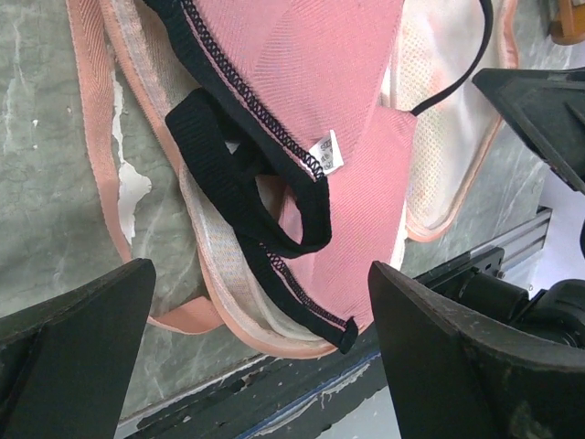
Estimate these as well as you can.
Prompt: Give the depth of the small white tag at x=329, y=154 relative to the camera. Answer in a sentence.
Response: The range from the camera to the small white tag at x=329, y=154 is 6.8 inches.

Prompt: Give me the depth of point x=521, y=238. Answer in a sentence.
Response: From the viewpoint of this photo, point x=521, y=238 is 22.7 inches away.

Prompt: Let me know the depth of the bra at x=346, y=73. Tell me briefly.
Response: The camera depth at the bra at x=346, y=73 is 7.6 inches.

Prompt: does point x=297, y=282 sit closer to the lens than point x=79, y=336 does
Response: no

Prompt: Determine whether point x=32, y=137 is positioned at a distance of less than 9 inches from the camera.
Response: yes

